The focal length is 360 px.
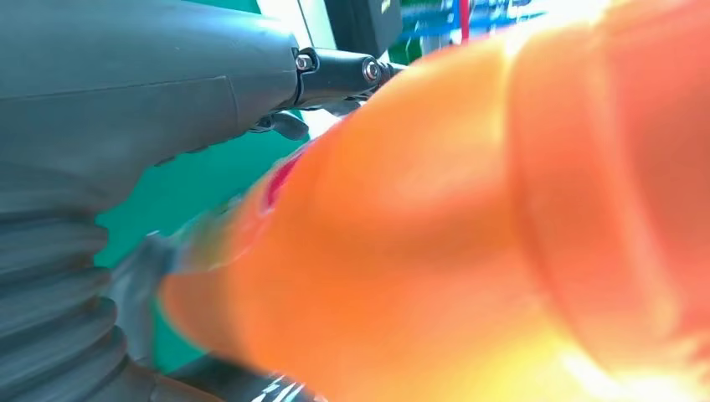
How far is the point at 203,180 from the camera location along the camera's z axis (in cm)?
48.4

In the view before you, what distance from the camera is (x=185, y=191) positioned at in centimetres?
45.7

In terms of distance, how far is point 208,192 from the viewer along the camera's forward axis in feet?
1.61
